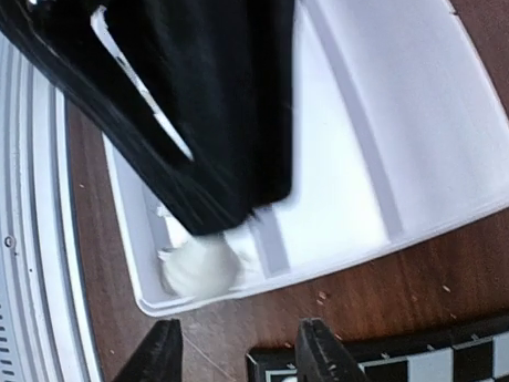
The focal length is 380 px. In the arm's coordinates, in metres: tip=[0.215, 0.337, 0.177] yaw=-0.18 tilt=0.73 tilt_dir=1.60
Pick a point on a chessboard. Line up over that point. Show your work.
Chessboard: pixel (495, 361)
Where the gripper would land: (278, 290)
Error right in the image ≈ 0.152 m
Error up in the image ≈ -0.072 m
Image right, in the arm's axes = (cos(yaw), sin(yaw)) = (cos(-0.18), sin(-0.18)) = (0.984, -0.179)
Image up, in the arm's axes = (-sin(yaw), cos(yaw)) = (0.179, 0.984)
Move = error right * image right + error up * image up = 0.152 * (0.984, -0.179) + (-0.072) * (0.179, 0.984) = (0.137, -0.098) m
Target = tip + move = (0.215, 0.337) + (0.137, -0.098) = (0.352, 0.239) m
Length of the move = sqrt(0.137^2 + (-0.098)^2) = 0.168 m
Already lined up (within 0.02 m)? 0.168 >= 0.02, so no
